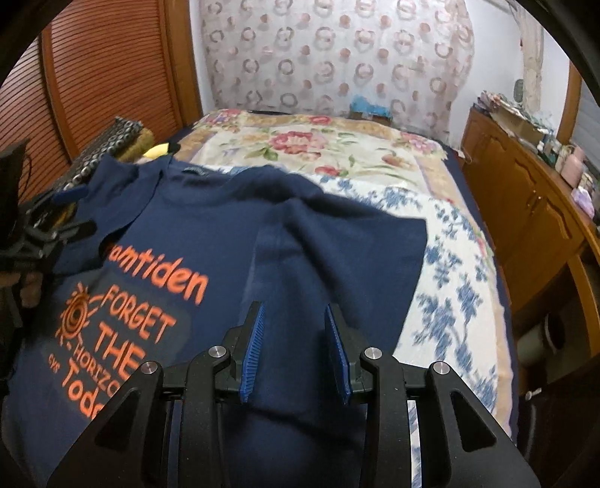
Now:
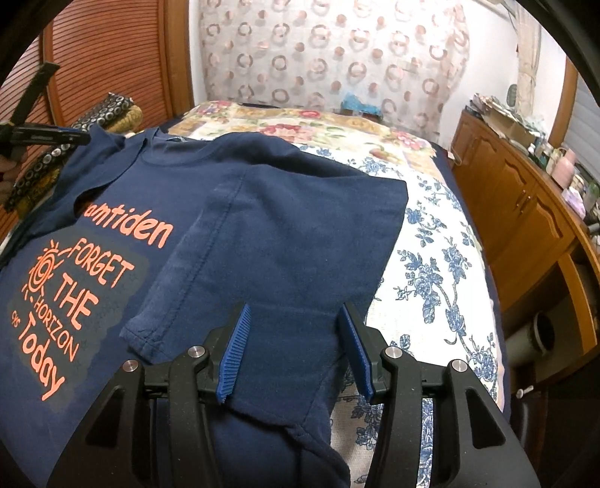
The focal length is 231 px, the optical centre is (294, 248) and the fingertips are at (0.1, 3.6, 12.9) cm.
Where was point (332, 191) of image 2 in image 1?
[358, 235]
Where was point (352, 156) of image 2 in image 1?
[372, 187]
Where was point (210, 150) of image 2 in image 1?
[231, 188]
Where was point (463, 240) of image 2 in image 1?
[476, 275]
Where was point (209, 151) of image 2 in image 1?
[231, 189]
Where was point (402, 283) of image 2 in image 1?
[419, 328]
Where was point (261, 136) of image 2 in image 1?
[281, 174]
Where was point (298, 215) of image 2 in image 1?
[327, 266]
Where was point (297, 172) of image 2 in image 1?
[321, 214]
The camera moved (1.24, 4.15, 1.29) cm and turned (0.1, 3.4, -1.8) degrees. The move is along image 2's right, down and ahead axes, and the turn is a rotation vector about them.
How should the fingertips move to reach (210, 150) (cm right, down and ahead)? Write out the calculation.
In image 1: (231, 188)
Lens distortion: too large to triangulate
Estimated depth ≈ 23.7 cm
Right of the camera ≈ -9.6 cm
Down from the camera ≈ -11.3 cm
From the fingertips = (right, down, depth) - fingertips = (-9.6, -11.3, 23.7) - (0.1, 3.6, 12.9) = (-9.7, -14.9, 10.8) cm
Between the fingers? no
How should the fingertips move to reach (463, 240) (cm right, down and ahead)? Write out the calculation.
In image 1: (476, 275)
Lens distortion: too large to triangulate
Estimated depth ≈ 17.7 cm
Right of the camera ≈ 16.1 cm
Down from the camera ≈ -0.8 cm
From the fingertips = (right, down, depth) - fingertips = (16.1, -0.8, 17.7) - (0.1, 3.6, 12.9) = (16.0, -4.4, 4.8) cm
Between the fingers? no
